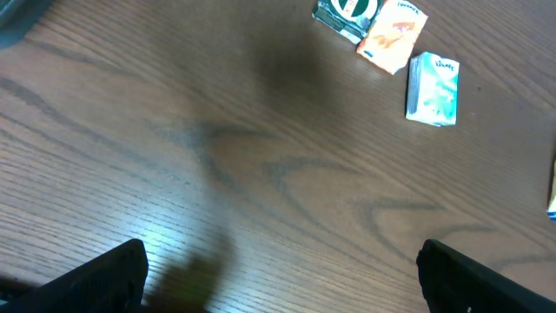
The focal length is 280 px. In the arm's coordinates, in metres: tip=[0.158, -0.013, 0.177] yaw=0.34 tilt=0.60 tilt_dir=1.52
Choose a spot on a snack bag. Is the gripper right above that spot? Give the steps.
Snack bag: pixel (387, 44)
Going straight down, the gripper lands at: (231, 209)
Gap right in the picture: about 0.159 m
Gap up in the picture: about 0.173 m
Picture right, in the arm's axes = (cos(yaw), sin(yaw)) = (cos(0.34), sin(0.34)) = (0.943, 0.333)
Picture up, in the arm's axes = (-sin(yaw), cos(yaw)) = (-0.333, 0.943)
Move = gap right * picture right + gap up * picture up = 0.159 * (0.943, 0.333) + 0.173 * (-0.333, 0.943) = (0.092, 0.216) m
Target = tip + move = (0.158, -0.013) + (0.092, 0.216) = (0.250, 0.203) m
Length of the move = sqrt(0.092^2 + 0.216^2) = 0.235 m
Lined up (within 0.02 m)? 0.235 >= 0.02, so no
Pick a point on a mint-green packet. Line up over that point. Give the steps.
Mint-green packet: pixel (348, 16)
Going straight down, the gripper lands at: (231, 209)
Gap right in the picture: about 0.113 m
Gap up in the picture: about 0.198 m
Picture right, in the arm's axes = (cos(yaw), sin(yaw)) = (cos(0.34), sin(0.34)) = (0.943, 0.333)
Picture up, in the arm's axes = (-sin(yaw), cos(yaw)) = (-0.333, 0.943)
Move = gap right * picture right + gap up * picture up = 0.113 * (0.943, 0.333) + 0.198 * (-0.333, 0.943) = (0.041, 0.224) m
Target = tip + move = (0.158, -0.013) + (0.041, 0.224) = (0.199, 0.211) m
Length of the move = sqrt(0.041^2 + 0.224^2) = 0.228 m
Already lined up (within 0.02 m)? 0.228 >= 0.02, so no
